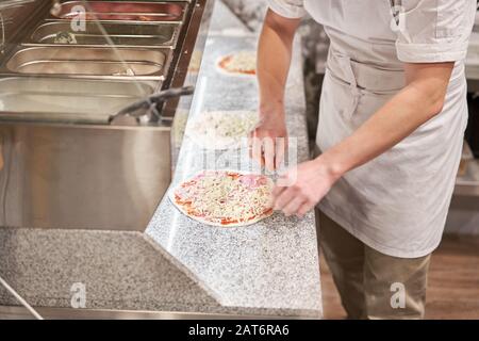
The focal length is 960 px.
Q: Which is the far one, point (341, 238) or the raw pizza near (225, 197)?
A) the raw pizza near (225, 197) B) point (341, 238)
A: B)
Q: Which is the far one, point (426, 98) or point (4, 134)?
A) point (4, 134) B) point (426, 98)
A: B)
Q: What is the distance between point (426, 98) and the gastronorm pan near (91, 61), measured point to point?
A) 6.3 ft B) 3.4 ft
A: B)
